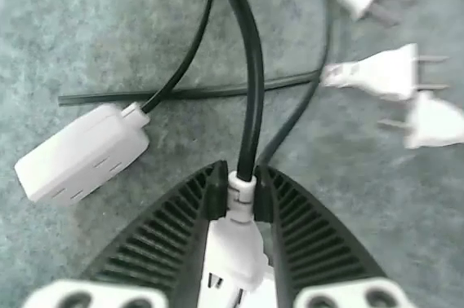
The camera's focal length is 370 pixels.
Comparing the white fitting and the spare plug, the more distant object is the spare plug.
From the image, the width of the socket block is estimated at three centimetres.
